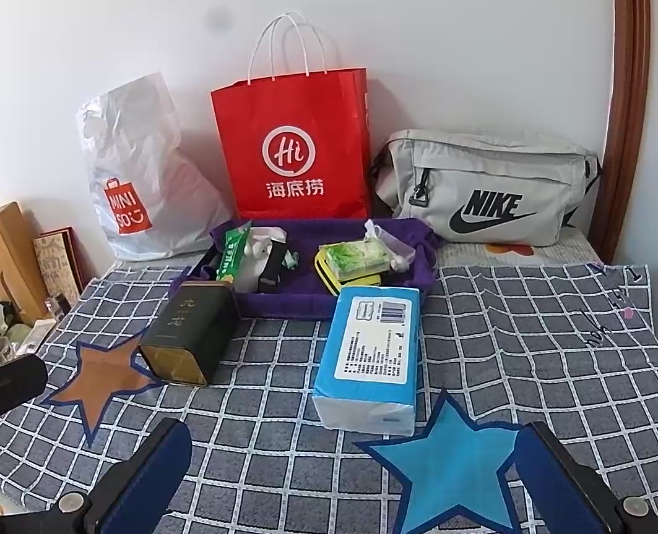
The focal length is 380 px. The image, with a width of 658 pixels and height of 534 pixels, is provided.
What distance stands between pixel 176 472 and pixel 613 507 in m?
0.115

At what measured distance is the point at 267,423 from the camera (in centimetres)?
35.8

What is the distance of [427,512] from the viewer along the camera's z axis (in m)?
0.255

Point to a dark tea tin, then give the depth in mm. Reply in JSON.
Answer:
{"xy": [187, 335], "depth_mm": 389}

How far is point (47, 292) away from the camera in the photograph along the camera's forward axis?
909 millimetres

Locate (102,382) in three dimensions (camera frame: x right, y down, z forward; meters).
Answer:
(-0.299, 0.140, 0.418)

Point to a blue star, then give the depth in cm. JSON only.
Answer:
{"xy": [455, 480], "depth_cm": 27.5}

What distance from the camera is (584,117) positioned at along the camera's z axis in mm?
578

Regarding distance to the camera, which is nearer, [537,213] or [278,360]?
[278,360]

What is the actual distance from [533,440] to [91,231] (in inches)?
41.05

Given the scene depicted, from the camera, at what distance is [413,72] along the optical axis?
600 millimetres

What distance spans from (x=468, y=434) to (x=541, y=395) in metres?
0.098

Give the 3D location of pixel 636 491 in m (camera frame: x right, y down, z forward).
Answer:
(0.280, 0.196, 0.215)

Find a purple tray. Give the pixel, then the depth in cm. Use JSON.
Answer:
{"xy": [283, 302], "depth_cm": 46.9}

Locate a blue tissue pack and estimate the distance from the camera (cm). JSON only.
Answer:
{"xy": [371, 363], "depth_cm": 33.7}

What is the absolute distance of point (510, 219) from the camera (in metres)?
0.557

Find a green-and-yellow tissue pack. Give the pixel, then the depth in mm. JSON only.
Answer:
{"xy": [353, 261], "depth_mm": 492}

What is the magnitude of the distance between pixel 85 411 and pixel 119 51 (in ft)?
2.235

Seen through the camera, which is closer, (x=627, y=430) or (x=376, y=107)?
(x=627, y=430)

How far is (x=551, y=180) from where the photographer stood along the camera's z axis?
0.531m

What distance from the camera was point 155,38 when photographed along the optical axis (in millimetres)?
597
